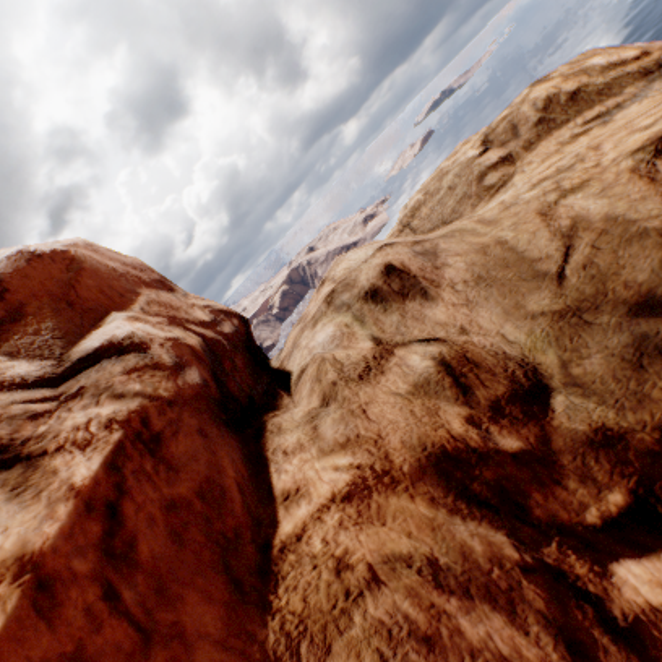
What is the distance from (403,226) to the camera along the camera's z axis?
10.9 meters

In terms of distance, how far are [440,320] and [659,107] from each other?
347 cm

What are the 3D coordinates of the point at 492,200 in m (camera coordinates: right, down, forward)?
(2.55, -2.04, 8.43)

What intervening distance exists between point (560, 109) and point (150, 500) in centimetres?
857

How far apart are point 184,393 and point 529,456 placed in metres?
2.99

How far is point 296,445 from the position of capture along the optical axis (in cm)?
454

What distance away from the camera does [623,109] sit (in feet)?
24.9

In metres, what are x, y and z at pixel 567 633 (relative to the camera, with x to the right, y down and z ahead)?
(1.45, 1.87, 3.13)

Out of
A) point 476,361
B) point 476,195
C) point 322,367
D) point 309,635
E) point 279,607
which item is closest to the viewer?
point 309,635

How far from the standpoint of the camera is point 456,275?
6657 millimetres

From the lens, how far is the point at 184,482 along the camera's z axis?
12.2ft

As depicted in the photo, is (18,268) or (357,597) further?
(18,268)

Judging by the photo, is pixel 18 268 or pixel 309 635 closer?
pixel 309 635

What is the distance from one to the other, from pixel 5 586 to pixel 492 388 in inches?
161

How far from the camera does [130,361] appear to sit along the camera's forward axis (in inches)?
179

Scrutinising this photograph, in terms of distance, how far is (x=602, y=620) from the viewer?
126 inches

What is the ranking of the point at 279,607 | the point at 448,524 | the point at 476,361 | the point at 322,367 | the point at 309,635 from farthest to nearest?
the point at 322,367
the point at 476,361
the point at 448,524
the point at 279,607
the point at 309,635

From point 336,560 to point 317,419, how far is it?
172cm

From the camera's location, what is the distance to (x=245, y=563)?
3427 mm

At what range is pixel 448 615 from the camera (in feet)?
9.86

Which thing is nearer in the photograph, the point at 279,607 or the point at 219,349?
the point at 279,607

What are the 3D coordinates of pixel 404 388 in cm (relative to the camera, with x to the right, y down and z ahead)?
(73, 59, 518)

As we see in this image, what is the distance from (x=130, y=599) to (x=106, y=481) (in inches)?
30.9
